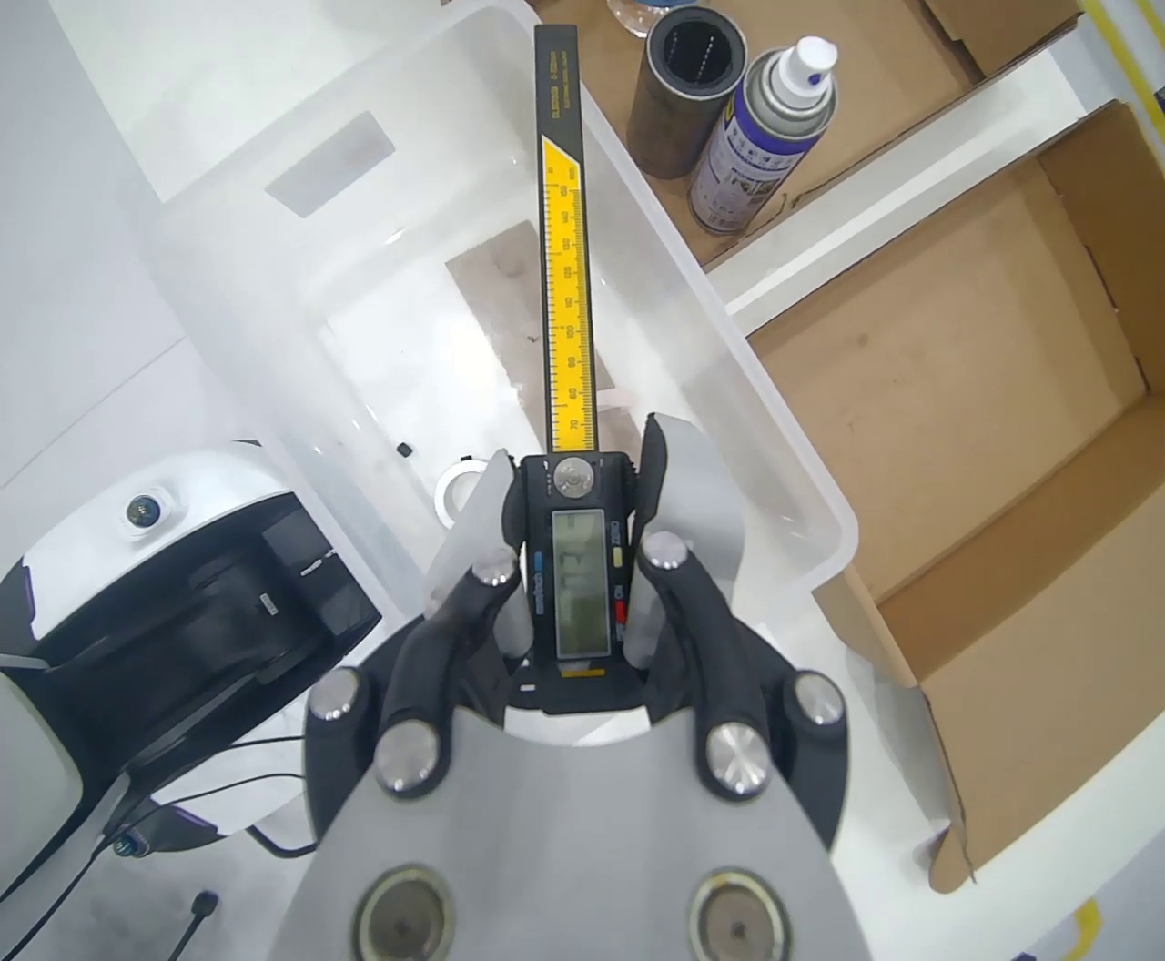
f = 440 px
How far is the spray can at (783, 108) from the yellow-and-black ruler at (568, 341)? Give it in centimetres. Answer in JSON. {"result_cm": 14.6}
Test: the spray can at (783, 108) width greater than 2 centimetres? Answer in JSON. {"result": true}
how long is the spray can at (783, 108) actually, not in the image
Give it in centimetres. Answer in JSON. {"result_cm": 10.5}
